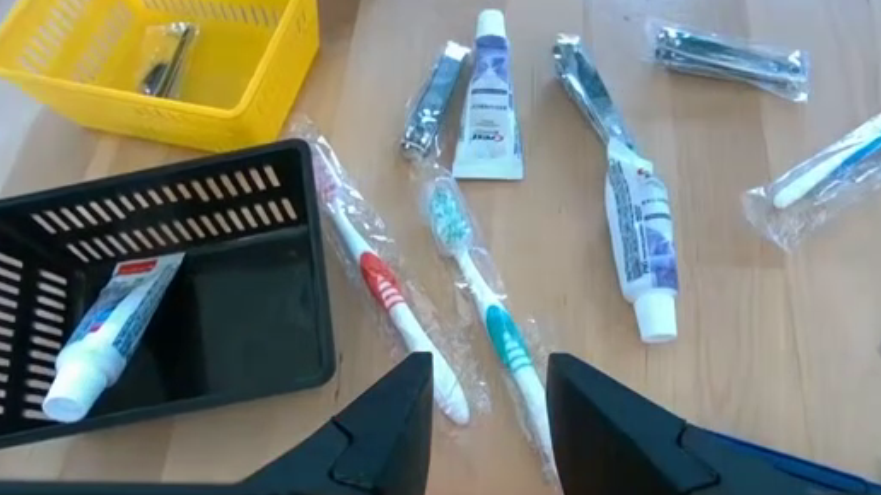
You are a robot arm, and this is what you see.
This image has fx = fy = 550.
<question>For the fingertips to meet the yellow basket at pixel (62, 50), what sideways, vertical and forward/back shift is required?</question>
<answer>left 22.2 centimetres, up 7.2 centimetres, forward 23.7 centimetres</answer>
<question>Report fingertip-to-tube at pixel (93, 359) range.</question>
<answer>about 18.1 centimetres</answer>
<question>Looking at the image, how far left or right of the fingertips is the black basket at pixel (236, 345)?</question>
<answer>left 10.8 centimetres</answer>
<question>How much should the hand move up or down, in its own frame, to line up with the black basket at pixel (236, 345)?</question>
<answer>down 6.6 centimetres</answer>
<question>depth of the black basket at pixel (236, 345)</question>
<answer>about 26.7 centimetres</answer>
